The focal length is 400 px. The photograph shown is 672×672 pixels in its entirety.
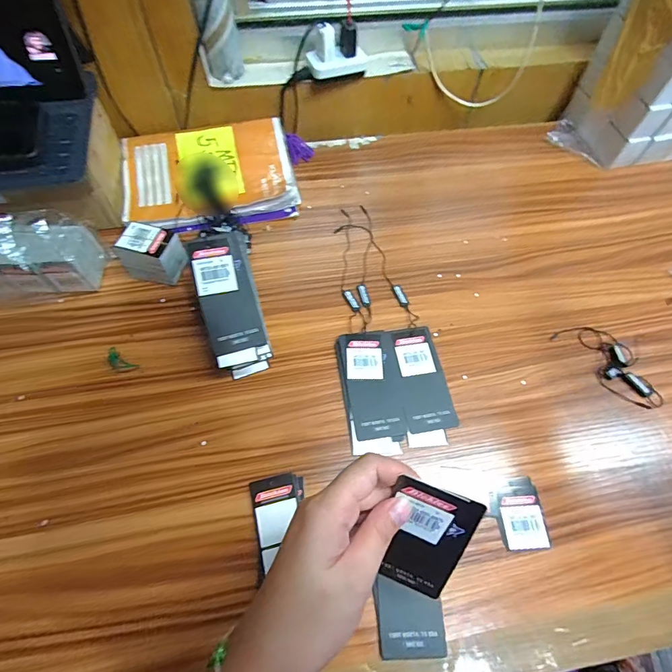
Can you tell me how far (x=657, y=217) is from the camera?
0.515 m

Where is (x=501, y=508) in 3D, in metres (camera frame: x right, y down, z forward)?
(0.144, 0.150, 0.351)

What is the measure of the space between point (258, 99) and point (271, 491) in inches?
18.78

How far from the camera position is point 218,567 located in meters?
0.319

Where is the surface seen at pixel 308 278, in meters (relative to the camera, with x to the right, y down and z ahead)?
(-0.032, -0.065, 0.457)

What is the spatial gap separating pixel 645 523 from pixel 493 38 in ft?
2.013

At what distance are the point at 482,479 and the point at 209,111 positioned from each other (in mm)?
534

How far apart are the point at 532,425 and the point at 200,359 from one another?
0.332 metres

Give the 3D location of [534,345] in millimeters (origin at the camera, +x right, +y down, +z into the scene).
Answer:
(208, 10, 423)

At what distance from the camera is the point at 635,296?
45.9cm

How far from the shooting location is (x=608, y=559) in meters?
0.336

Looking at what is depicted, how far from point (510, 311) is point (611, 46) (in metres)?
0.383

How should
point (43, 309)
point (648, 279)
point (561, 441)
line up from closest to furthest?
1. point (561, 441)
2. point (43, 309)
3. point (648, 279)

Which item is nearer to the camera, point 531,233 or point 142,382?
point 142,382

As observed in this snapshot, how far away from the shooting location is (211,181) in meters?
0.502

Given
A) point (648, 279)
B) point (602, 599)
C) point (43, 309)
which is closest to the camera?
point (602, 599)

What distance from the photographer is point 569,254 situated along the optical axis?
0.485 metres

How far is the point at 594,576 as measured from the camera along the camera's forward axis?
33.0 cm

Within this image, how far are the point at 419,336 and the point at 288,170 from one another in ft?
0.899

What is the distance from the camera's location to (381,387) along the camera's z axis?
1.297 ft

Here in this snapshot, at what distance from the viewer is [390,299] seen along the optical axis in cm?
44.6

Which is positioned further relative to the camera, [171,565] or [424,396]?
[424,396]
